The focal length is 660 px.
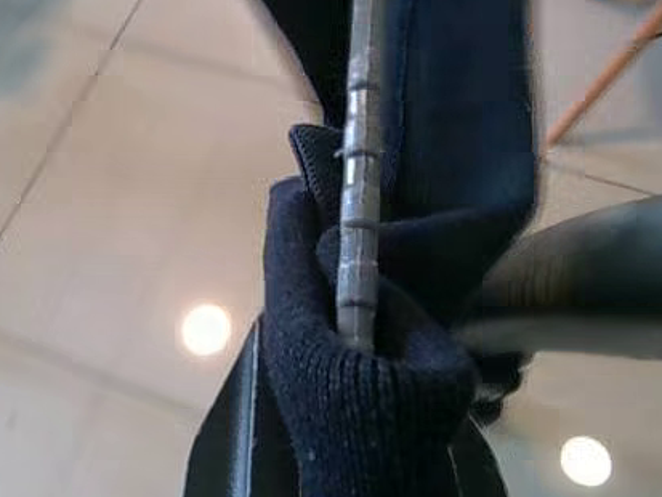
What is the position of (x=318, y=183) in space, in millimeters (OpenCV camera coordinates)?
(-2, -9, 88)

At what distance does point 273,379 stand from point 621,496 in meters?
0.955

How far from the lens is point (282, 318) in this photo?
0.228 feet

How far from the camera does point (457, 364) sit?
66 mm

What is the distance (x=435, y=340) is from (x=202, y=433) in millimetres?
30

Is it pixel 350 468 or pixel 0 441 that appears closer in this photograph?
pixel 350 468

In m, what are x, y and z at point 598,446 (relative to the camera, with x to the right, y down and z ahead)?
(0.356, 0.264, 0.907)

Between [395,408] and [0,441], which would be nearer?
[395,408]

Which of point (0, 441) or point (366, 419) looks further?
point (0, 441)

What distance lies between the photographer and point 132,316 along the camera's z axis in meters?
0.951

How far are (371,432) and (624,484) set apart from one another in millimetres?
959

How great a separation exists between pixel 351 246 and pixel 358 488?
27mm

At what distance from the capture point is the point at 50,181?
1048mm

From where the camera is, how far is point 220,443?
2.78 inches

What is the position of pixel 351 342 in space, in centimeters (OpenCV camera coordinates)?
(0.2, 1.0, 6.9)

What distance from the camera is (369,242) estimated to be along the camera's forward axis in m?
0.077

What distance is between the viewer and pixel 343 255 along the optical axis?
3.01 inches

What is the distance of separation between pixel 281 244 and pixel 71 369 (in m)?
0.934

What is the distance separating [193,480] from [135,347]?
2.987 ft

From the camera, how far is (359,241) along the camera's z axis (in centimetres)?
7.7

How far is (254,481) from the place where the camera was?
6.5 centimetres
